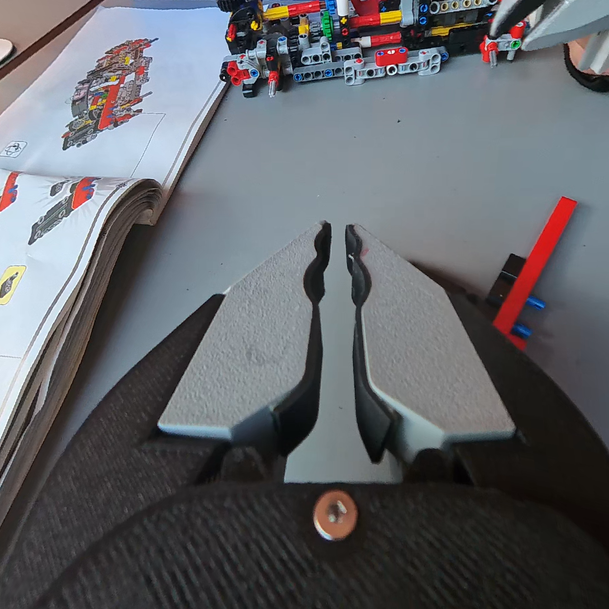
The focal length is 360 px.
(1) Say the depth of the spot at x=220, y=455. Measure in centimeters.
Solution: 6.7 centimeters
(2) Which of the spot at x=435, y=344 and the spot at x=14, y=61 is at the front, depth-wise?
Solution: The spot at x=435, y=344
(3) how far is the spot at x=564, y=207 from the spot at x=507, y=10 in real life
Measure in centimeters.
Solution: 10.2 centimeters
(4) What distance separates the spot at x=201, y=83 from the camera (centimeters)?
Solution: 29.2 centimeters
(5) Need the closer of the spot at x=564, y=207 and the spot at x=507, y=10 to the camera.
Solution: The spot at x=507, y=10
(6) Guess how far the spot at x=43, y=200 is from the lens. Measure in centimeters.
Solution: 22.4 centimeters
